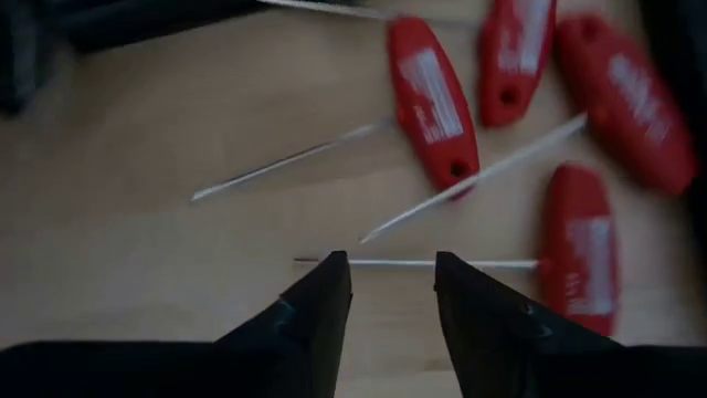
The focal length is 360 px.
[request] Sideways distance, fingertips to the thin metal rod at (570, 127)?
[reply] 77 mm right
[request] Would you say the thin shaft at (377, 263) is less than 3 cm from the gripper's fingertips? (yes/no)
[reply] no
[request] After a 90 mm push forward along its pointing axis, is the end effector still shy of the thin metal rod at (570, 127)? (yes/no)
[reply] no
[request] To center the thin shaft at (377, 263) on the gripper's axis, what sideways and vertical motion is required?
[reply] 2 mm left, then 24 mm down
